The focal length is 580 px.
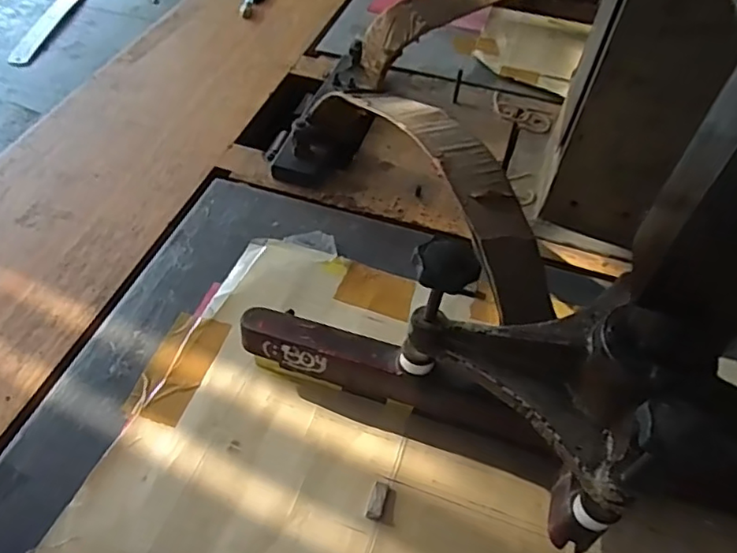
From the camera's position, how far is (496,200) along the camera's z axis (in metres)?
0.431

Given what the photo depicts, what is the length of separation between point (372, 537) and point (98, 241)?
367 millimetres

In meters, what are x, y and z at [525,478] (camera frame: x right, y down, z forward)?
(0.111, 0.145, 0.406)

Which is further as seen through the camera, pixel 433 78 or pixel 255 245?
pixel 433 78

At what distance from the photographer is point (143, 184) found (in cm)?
59.2

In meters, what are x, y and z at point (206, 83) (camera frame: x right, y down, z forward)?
(-0.204, -0.235, 0.738)

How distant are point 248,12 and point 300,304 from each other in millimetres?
544

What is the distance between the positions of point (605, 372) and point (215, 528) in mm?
255

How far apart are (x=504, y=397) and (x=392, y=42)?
1.523 ft

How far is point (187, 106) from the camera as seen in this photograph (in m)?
0.700

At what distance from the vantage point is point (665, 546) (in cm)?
37.9

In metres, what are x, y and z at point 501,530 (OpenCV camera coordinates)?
(0.087, 0.169, 0.372)

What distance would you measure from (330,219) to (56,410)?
0.301 metres

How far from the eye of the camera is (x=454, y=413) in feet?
1.350

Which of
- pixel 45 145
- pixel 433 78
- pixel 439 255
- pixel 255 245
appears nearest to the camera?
pixel 439 255

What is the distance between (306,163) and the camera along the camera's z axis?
609 millimetres

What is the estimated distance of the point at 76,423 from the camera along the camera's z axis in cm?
39.9

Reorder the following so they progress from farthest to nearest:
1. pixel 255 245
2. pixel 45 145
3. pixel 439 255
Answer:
1. pixel 45 145
2. pixel 255 245
3. pixel 439 255

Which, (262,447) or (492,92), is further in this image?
(492,92)

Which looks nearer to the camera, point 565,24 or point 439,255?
point 439,255

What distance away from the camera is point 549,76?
782 millimetres

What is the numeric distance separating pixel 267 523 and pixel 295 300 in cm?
19.4

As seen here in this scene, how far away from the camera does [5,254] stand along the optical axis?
0.509 metres
